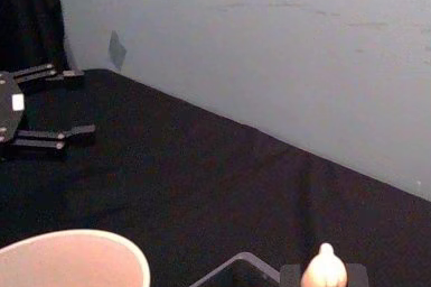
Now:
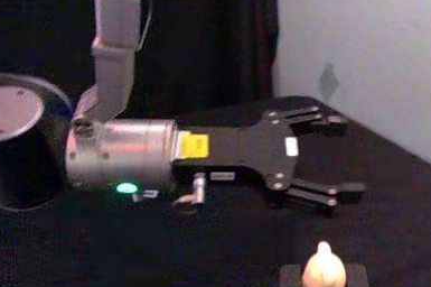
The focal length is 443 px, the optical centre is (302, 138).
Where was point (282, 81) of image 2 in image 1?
[75, 55]
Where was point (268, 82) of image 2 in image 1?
[60, 57]
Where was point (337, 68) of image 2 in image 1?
[121, 36]
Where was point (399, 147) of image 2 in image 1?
[183, 101]
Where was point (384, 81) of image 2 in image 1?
[162, 42]
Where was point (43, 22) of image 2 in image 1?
out of view
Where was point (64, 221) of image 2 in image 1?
out of view
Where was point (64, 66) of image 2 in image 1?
out of view
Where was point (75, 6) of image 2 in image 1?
out of view
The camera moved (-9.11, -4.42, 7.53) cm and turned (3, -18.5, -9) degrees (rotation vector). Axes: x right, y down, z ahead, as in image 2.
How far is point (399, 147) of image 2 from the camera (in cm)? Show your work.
Match in image 1: (183, 101)
Lens distortion: small
Corrected for the turn = (183, 101) rotated by (-3, 18.5, 9) degrees = (334, 119)
Parallax in x = 334 - 399 = -65 px
Pixels from centre = 334 - 302 = 32 px
Depth = (focal length · move right - pixels from centre · move ahead) / parallax = (443 · (-9.11) - 32 · 7.53) / (-65) = (-4035.73 - 240.96) / (-65) = -4276.69 / (-65) = 65.8 cm
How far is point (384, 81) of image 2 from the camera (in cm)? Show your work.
Match in image 1: (162, 42)
Lens distortion: small
Corrected for the turn = (162, 42) rotated by (-3, 18.5, 9) degrees = (323, 61)
Parallax in x = 323 - 384 = -61 px
Pixels from centre = 323 - 302 = 21 px
Depth = (focal length · move right - pixels from centre · move ahead) / parallax = (443 · (-9.11) - 21 · 7.53) / (-61) = (-4035.73 - 158.13) / (-61) = -4193.86 / (-61) = 68.8 cm
